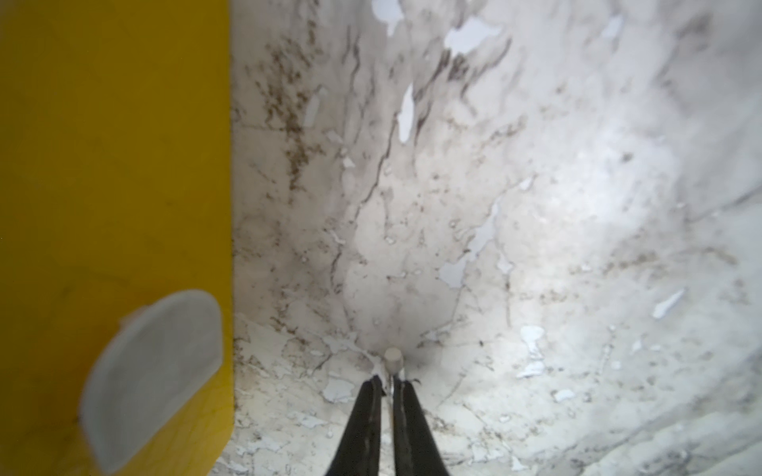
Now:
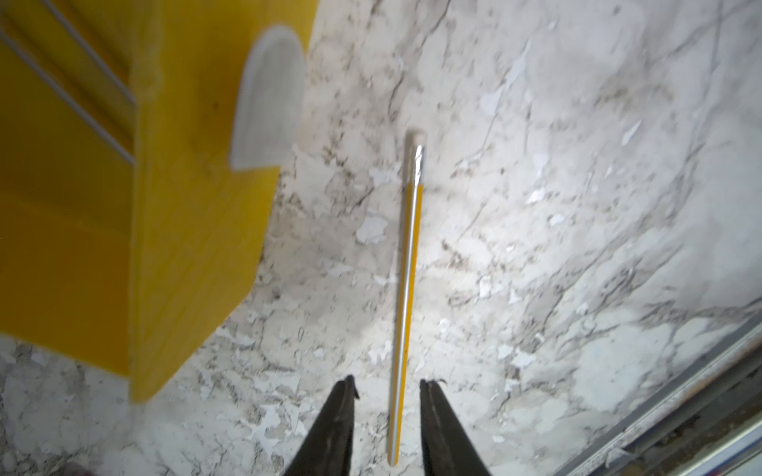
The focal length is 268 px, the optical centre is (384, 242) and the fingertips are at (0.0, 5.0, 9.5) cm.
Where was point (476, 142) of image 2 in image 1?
[442, 314]
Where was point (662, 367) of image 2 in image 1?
out of view
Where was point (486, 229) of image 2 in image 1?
[471, 398]
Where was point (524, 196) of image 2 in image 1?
[514, 369]
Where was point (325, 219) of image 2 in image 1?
[288, 379]
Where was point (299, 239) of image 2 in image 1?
[266, 394]
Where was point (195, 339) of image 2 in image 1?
out of view
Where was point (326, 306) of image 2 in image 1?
[306, 450]
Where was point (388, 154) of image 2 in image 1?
[340, 324]
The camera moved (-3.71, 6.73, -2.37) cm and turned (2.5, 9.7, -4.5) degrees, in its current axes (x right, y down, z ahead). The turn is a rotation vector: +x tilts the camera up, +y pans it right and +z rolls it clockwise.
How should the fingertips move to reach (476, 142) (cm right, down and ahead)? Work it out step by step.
In image 1: (442, 314)
Lens distortion: small
Corrected for the turn = (442, 314) rotated by (-2.5, -9.7, 4.5) degrees = (390, 328)
Parallax in y = 328 − 142 = 186 px
Pixels from centre = 328 − 242 = 86 px
Depth = (focal length × move down − pixels from centre × move ahead) / parallax = (268 × 6.73 − 86 × (-2.37)) / 186 = (1803.64 − (-203.82)) / 186 = 2007.46 / 186 = 10.8 cm
Right of the camera ≈ 3.7 cm
Down from the camera ≈ -3.8 cm
Offset = (right, down, depth) − fingertips = (3.7, -3.8, 10.8) − (0.0, 5.0, 9.5) = (3.7, -8.8, 1.3) cm
Would closing now pinch that exact spot? no
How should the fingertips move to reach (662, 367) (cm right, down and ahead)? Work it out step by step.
In image 1: out of view, so can't triangulate
Depth by eye ≈ 14.3 cm
Right of the camera ≈ 14.9 cm
Down from the camera ≈ 6.2 cm
Offset = (right, down, depth) − fingertips = (14.9, 6.2, 14.3) − (0.0, 5.0, 9.5) = (14.9, 1.2, 4.8) cm
Would closing now pinch that exact spot? no
